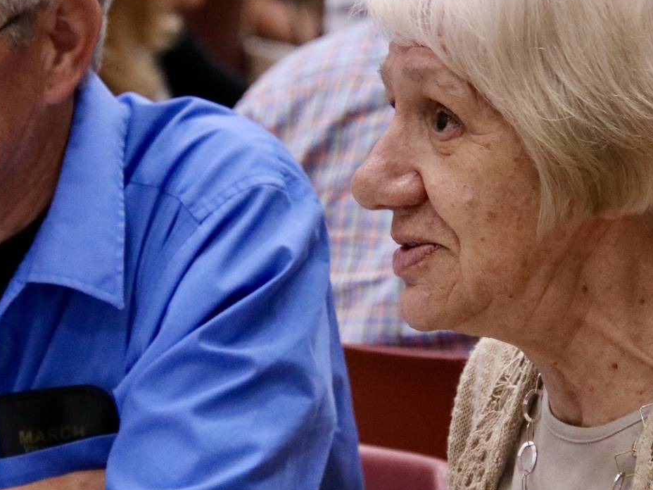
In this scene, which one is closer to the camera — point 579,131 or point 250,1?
point 579,131

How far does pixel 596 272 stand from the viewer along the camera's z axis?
135 inches

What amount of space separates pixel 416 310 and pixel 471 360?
0.68m

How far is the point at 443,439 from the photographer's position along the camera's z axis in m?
4.77

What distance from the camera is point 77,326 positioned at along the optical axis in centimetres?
411

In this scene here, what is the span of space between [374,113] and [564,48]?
281cm

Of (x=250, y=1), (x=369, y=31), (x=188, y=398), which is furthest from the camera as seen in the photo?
(x=250, y=1)

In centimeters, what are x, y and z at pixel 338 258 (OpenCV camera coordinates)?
(2, 3, 584)

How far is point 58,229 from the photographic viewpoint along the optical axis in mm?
4128

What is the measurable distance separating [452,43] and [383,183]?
8.3 inches

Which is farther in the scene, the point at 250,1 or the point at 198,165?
the point at 250,1

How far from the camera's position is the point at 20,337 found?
4.14 m

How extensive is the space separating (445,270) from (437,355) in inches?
50.0

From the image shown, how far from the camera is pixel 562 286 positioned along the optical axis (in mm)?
3402

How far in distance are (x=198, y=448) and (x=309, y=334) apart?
0.92 ft

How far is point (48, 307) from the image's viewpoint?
4.13m

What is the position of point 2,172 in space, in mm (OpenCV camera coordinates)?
(-441, -99, 4217)

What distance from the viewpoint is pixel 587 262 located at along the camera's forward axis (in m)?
3.42

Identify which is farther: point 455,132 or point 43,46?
point 43,46

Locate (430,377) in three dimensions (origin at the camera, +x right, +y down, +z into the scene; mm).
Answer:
(158, 199, 4675)

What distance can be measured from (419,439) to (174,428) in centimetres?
110

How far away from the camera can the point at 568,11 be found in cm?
319

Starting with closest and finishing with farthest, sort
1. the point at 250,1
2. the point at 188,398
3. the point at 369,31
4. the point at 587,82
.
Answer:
the point at 587,82
the point at 188,398
the point at 369,31
the point at 250,1
